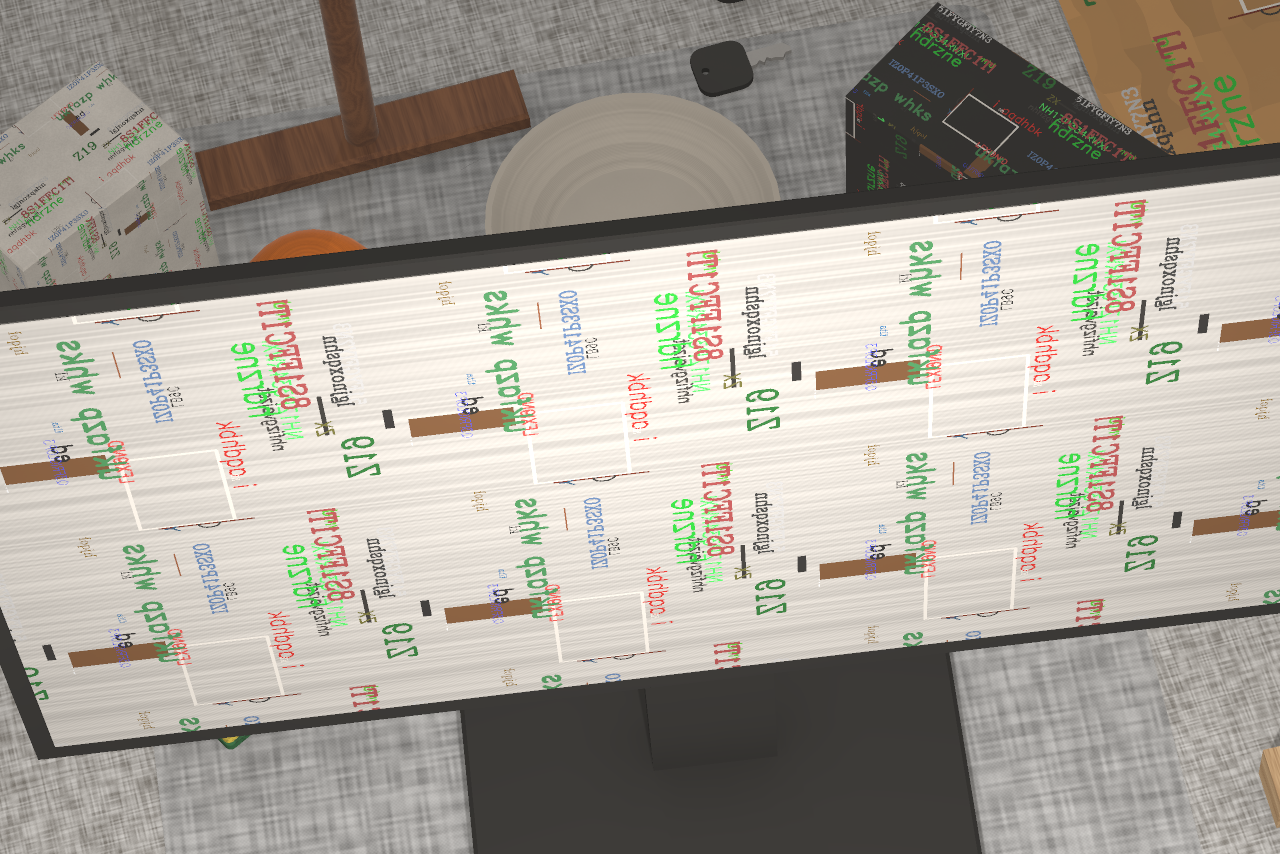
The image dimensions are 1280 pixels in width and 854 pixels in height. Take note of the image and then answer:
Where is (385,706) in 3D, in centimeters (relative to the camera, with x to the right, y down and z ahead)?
(-10.6, 11.6, 173.5)

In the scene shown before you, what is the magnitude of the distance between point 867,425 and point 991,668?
0.320 meters

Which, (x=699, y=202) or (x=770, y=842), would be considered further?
(x=699, y=202)

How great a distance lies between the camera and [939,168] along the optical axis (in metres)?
1.756

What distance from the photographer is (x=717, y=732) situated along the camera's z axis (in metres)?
1.814

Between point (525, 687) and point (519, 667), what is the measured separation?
19 mm

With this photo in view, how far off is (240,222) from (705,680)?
39.6 centimetres

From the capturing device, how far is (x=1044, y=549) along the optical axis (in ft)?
5.505

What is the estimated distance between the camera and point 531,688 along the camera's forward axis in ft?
5.694

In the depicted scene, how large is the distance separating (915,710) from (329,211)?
38.9cm

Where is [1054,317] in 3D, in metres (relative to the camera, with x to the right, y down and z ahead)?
(0.151, -0.040, 1.522)

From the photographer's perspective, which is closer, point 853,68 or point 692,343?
point 692,343

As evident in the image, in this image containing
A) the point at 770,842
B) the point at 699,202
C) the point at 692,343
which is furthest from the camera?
the point at 699,202

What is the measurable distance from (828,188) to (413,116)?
20.4cm

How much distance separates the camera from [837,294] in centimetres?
149.2

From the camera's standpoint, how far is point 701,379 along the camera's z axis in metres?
1.533

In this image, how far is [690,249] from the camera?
4.776ft

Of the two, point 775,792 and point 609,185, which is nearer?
point 775,792

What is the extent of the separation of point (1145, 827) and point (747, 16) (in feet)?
1.545

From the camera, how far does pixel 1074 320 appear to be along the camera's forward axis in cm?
152.5

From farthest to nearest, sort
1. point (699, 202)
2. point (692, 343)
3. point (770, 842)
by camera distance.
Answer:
point (699, 202)
point (770, 842)
point (692, 343)

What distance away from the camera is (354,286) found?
4.767 ft

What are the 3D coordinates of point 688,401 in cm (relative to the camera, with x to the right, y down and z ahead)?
(1.8, -0.9, 154.6)
